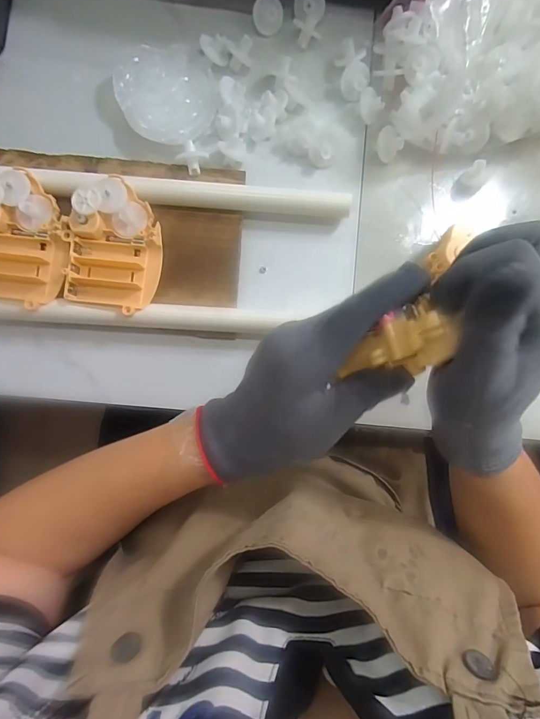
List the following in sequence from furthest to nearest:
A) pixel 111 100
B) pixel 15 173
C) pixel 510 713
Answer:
pixel 111 100 > pixel 15 173 > pixel 510 713

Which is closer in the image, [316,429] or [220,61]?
[316,429]

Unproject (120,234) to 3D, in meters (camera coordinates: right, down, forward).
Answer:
(-0.118, -0.098, 0.324)

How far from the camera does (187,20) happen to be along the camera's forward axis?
1.221ft

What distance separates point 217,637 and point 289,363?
0.140 meters

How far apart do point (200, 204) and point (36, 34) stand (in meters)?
0.215

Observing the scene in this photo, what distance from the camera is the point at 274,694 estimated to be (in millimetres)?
178

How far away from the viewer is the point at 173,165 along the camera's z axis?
362mm

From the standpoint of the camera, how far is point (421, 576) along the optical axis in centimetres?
22.1

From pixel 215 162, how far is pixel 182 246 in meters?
0.082

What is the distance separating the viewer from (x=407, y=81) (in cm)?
35.0

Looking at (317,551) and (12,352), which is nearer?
(317,551)

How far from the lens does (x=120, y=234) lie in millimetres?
324

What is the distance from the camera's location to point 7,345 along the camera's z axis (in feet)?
1.130

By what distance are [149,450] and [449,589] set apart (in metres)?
0.194

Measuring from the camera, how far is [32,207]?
1.048 feet

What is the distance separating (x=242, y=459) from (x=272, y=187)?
25.3cm

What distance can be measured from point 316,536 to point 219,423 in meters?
0.084

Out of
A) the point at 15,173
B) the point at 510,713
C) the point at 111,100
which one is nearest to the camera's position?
the point at 510,713

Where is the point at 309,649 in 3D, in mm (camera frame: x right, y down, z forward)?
(20, 145, 195)

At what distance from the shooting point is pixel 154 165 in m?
0.360

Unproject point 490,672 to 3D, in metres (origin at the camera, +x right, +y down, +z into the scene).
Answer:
(0.098, 0.140, 0.173)

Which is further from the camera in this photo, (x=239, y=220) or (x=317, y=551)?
(x=239, y=220)
